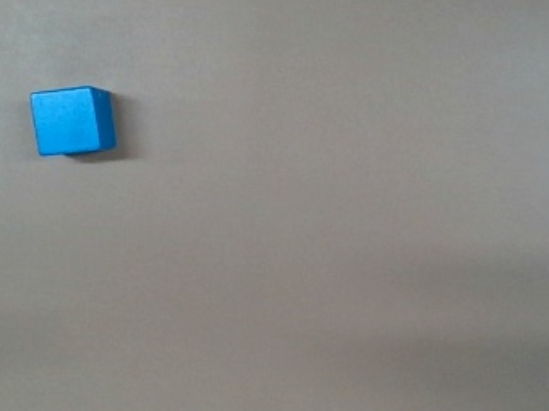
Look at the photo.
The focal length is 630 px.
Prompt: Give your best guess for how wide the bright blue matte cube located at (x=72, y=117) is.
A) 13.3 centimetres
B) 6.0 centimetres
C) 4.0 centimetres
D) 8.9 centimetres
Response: B

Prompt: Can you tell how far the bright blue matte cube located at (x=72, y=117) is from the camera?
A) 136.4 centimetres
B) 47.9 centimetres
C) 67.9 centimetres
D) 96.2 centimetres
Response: B

